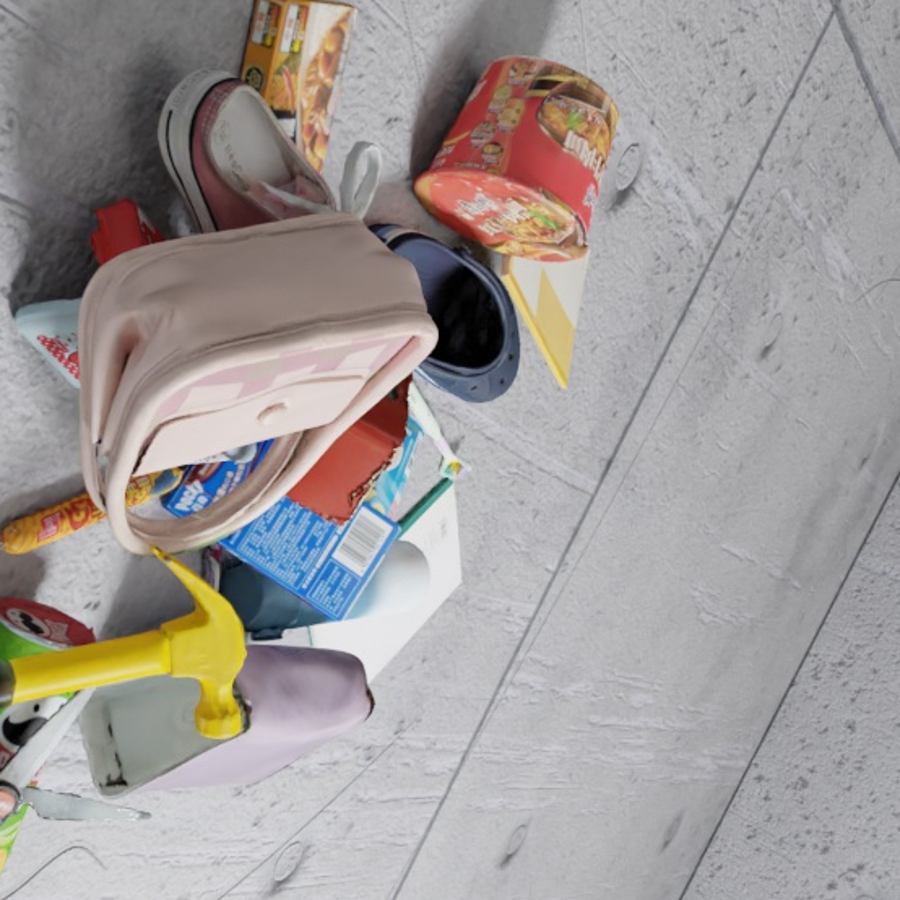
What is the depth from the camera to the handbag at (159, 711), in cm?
110.8
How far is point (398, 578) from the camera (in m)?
1.367
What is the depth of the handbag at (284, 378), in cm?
87.7
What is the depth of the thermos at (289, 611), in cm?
120.9
